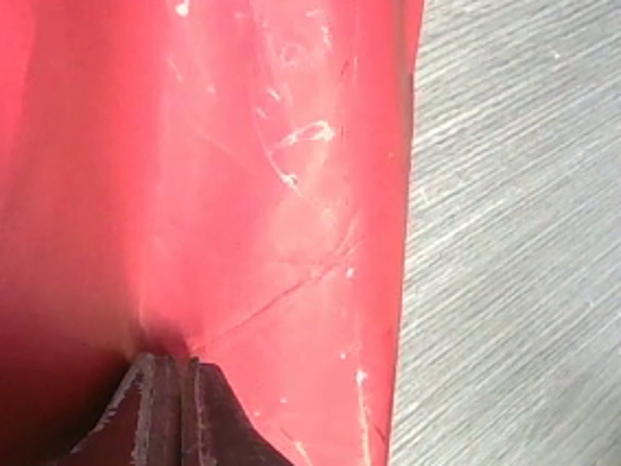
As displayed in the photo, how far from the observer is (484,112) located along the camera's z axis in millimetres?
207

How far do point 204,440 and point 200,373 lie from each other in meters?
0.032

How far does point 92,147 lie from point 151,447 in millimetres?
45

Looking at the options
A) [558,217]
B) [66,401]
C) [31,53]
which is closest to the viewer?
[31,53]

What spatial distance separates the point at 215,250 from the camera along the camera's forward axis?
144mm

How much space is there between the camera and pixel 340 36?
14.6cm

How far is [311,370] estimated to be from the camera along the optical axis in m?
0.171

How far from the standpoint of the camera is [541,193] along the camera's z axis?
0.806 feet

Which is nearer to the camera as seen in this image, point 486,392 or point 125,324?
point 125,324

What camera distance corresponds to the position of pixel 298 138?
0.481ft

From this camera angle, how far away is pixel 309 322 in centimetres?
16.5

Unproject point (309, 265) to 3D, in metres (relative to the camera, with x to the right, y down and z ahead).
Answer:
(-0.001, 0.006, 0.158)

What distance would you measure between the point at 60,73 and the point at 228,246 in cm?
4.5

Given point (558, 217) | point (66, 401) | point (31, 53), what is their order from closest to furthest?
point (31, 53)
point (66, 401)
point (558, 217)

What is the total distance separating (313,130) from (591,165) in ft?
0.463

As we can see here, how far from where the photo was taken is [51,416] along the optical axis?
0.128 m

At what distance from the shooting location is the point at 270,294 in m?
0.154

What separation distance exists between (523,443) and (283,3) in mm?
214

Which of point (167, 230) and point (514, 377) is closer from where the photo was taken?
point (167, 230)

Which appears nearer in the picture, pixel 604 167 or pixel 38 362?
pixel 38 362

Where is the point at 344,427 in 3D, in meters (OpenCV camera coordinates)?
(0.007, 0.042, 0.185)

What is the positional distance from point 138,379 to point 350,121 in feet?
0.194

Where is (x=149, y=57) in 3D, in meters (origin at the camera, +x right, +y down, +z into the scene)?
(-0.023, -0.025, 0.124)
